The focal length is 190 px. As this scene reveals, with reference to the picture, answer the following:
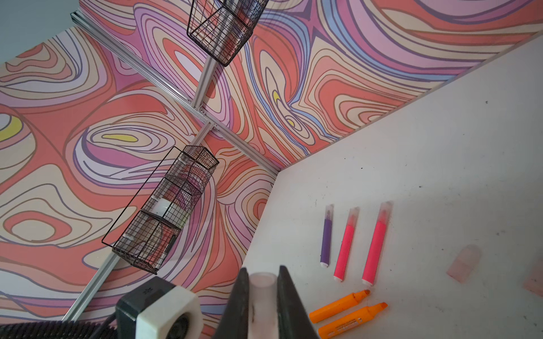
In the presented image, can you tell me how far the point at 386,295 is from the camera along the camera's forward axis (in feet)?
0.885

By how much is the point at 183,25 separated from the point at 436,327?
2.655 ft

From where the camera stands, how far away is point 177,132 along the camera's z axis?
30.28 inches

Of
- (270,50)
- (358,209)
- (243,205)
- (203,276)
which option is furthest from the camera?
(243,205)

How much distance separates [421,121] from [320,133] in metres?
0.303

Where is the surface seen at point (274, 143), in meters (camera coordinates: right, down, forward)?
(0.058, -0.102, 0.810)

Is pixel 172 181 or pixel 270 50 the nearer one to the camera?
pixel 270 50

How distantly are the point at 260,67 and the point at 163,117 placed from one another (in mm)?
435

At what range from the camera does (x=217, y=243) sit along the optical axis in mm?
727

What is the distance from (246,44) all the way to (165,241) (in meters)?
0.625

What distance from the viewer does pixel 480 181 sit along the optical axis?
253 millimetres

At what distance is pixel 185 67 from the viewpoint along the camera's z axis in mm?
698

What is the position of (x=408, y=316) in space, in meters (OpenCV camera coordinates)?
(0.187, 0.174, 0.239)

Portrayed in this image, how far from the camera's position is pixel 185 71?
0.711 metres

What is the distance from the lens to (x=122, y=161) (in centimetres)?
65.1

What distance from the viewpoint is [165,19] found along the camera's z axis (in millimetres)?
592

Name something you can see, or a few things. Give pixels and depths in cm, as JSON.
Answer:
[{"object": "purple pen", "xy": [326, 234], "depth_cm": 41.4}]

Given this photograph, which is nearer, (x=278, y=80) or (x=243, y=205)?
(x=278, y=80)
